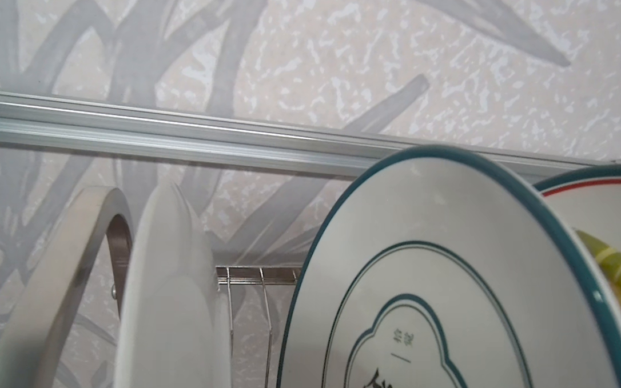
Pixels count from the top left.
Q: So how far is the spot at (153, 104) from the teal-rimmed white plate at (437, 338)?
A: 11.2 inches.
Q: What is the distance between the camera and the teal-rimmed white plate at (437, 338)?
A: 5.7 inches.
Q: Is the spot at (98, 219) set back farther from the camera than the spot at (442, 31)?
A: No.
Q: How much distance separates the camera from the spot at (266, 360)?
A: 18.9 inches.
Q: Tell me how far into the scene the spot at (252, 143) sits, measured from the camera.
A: 13.1 inches.
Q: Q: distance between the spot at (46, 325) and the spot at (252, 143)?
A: 9.6 inches.
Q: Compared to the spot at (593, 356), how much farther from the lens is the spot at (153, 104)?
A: 9.8 inches.
